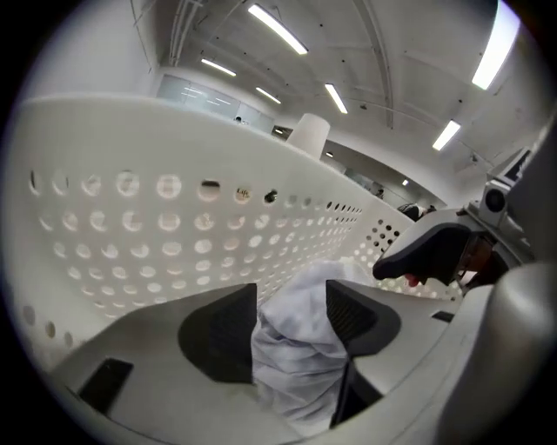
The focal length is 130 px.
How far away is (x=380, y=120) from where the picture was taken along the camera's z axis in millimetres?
2948

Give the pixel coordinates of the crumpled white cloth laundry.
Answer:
(296, 366)

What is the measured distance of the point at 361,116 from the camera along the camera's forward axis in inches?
126.01

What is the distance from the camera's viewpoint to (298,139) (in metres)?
0.416

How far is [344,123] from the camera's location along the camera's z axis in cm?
356.1

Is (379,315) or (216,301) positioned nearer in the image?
(379,315)

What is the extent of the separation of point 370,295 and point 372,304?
10 mm

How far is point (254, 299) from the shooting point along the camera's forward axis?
87 mm

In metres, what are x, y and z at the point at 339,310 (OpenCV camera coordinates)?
(0.033, 0.057, 0.067)

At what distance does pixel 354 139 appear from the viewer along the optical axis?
3.565 metres

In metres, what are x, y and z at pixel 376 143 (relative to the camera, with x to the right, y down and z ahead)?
(2.792, -2.307, 3.267)

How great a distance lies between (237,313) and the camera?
0.064 meters

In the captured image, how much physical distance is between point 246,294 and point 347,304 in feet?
0.202

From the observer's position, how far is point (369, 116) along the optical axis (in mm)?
3088

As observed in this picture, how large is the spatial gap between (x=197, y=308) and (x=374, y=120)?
202.54 inches
